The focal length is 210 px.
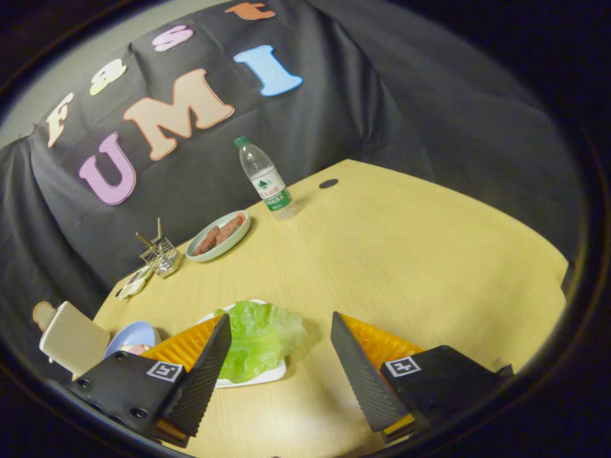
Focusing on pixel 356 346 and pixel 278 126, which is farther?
pixel 278 126

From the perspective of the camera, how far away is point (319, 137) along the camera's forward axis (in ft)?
2.308

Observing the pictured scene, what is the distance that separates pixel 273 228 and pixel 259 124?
506 mm

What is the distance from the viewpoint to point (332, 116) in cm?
66.6

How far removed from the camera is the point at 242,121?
66.5 centimetres

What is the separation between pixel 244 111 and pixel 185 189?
1.389ft

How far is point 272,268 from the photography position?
35.2cm

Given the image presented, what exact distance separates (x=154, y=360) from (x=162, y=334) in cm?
34.8

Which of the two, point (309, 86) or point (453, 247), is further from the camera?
point (309, 86)

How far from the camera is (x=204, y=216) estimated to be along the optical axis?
79.3 cm

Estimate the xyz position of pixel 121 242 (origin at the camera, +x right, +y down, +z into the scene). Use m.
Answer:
(-0.865, 0.061, 0.706)

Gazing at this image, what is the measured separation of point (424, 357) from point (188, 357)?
0.385ft

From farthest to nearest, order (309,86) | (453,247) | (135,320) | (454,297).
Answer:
1. (309,86)
2. (135,320)
3. (453,247)
4. (454,297)

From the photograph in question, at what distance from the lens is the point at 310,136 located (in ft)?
2.308

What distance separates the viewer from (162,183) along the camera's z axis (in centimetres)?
68.2

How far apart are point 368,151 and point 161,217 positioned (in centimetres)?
91.9

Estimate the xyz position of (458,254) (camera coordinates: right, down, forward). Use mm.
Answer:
(193, 33, 208)

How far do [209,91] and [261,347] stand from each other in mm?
902

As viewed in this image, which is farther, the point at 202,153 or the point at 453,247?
the point at 202,153

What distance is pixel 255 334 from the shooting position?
0.679 feet

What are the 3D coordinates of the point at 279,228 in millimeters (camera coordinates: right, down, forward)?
(-60, -1, 477)

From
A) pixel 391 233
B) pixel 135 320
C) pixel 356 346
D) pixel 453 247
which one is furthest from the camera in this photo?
pixel 135 320

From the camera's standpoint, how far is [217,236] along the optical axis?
21.21 inches
